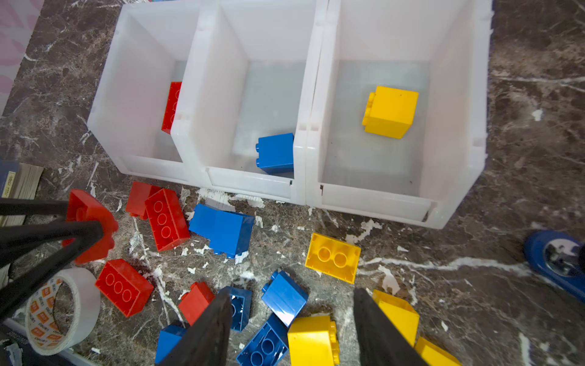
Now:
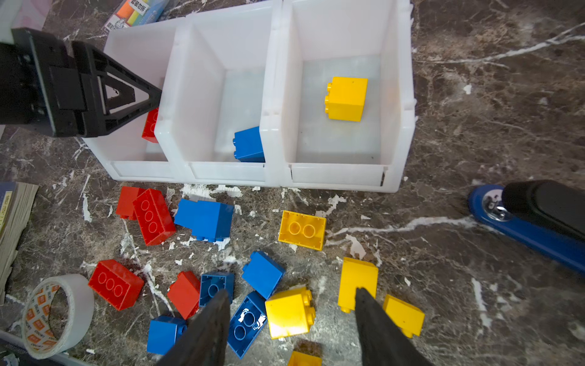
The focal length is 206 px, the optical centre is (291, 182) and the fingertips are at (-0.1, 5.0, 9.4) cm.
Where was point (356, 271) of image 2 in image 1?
[393, 315]
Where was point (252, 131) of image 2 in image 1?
[279, 139]
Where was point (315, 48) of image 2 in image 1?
[356, 47]
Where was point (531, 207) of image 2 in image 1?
out of view
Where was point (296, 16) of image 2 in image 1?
[343, 12]
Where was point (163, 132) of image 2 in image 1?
[180, 133]
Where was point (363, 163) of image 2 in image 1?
[406, 192]
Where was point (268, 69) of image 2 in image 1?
[308, 73]
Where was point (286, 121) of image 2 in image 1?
[323, 136]
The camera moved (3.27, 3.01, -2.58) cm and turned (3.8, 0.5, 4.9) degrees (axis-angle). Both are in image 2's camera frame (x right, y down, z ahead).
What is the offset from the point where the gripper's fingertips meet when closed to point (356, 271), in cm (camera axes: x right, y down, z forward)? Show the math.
In image 1: (393, 315)
Lens distortion: small
Corrected for the turn = (393, 315) rotated by (-3.8, -0.5, -4.9) degrees = (407, 325)
Disparity in y = 325 - 271 = 54 px
Pixels from centre = 325 - 182 = 143 px
Depth = (focal length * move down - pixels from centre * move ahead) / disparity = (206 * 3.01 - 143 * (-2.58)) / 54 = (620.06 - (-368.94)) / 54 = 989 / 54 = 18.3 cm
Right of the camera: about 5.8 cm
Down from the camera: about 7.4 cm
From the fingertips = (right, down, depth) - fingertips = (5.8, 7.4, 18.3) - (-0.1, 5.0, 9.4) = (5.9, 2.4, 8.9) cm
Between the fingers? no
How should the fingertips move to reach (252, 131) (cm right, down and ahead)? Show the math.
In image 1: (279, 139)
Lens distortion: small
Corrected for the turn = (279, 139) rotated by (-3.8, -0.5, -4.9) degrees = (274, 154)
Disparity in y = 154 - 131 = 23 px
Pixels from centre = 154 - 182 = -28 px
Depth = (focal length * move down - pixels from centre * move ahead) / disparity = (206 * 3.01 - (-28) * (-2.58)) / 23 = (620.06 - 72.24) / 23 = 547.82 / 23 = 23.8 cm
Right of the camera: about -4.5 cm
Down from the camera: about -5.5 cm
From the fingertips = (right, down, depth) - fingertips = (-4.5, -5.5, 23.8) - (-0.1, 5.0, 9.4) = (-4.4, -10.5, 14.4) cm
Between the fingers? no
